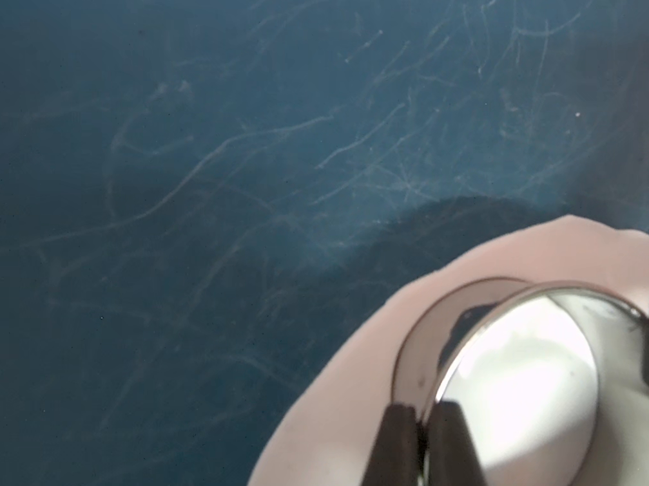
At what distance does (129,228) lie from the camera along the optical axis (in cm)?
11.2

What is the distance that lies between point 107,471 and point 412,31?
4.88 inches

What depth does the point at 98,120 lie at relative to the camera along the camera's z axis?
11.1 centimetres

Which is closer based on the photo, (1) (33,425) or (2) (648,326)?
(2) (648,326)

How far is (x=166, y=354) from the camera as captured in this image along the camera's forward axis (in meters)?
0.114

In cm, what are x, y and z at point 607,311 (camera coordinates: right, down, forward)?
(7.1, 1.7, 10.0)

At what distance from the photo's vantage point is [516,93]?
0.118 m

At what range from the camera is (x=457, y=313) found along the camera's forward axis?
0.367ft

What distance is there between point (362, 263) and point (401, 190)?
0.070 feet

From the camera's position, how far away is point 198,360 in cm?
11.5

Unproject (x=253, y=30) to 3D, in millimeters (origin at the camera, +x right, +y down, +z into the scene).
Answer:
(-18, -51, 112)

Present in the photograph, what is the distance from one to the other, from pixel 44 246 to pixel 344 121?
2.83 inches

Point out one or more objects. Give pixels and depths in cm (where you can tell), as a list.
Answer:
- blue tray [193,138]: 11.2 cm
- dough [315,472]: 11.7 cm
- metal ring [639,472]

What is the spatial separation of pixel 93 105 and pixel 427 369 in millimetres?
97

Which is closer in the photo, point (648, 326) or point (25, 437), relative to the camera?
point (648, 326)

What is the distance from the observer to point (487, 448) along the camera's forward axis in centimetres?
11.3

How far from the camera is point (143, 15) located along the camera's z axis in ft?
0.362
